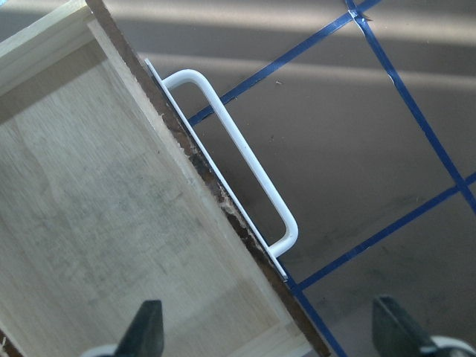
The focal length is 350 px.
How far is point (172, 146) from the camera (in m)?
0.266
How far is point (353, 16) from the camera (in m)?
0.393
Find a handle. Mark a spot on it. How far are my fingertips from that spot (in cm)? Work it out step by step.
Where the fingertips would meet: pixel (265, 304), depth ≈ 16.0 cm
Handle: pixel (187, 76), depth ≈ 26.2 cm
Ahead = object depth - fingertip depth = 26.2 - 16.0 = 10.2 cm
Right of the fingertips ≈ -5.1 cm
Down from the fingertips ≈ -13.7 cm
Straight-line distance = √(ahead² + right² + down²) = √(10.2² + (-5.1)² + (-13.7)²) = 17.8 cm
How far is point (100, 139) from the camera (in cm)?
29.7
